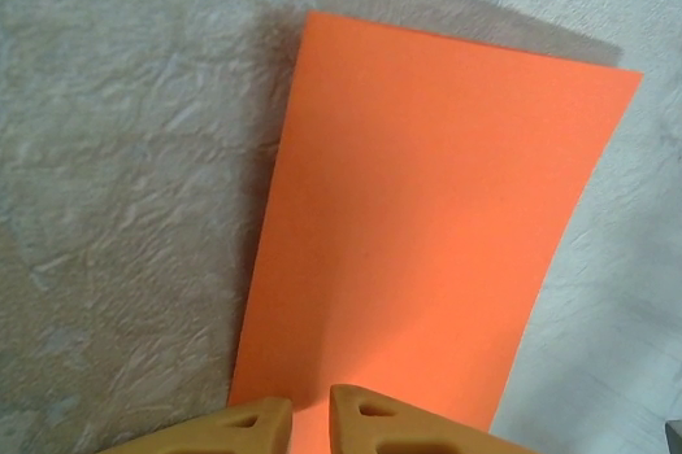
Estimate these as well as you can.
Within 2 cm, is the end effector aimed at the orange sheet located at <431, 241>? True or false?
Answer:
False
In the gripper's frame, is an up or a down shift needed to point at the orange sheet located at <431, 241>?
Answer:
Up
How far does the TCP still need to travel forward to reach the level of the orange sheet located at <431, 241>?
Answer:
19 mm
